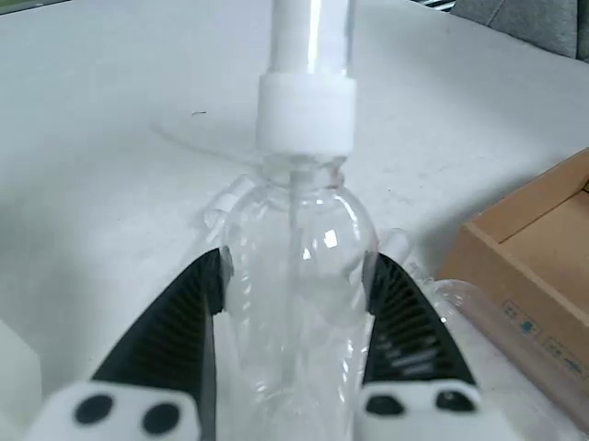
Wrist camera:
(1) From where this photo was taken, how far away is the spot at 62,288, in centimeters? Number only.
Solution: 23.9
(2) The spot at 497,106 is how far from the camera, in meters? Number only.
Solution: 0.416
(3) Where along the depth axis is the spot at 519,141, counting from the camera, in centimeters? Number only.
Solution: 36.7
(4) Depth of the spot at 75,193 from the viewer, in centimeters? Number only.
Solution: 29.8
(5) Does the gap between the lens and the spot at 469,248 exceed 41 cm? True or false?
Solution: false
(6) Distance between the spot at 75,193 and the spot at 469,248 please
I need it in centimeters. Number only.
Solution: 26.0
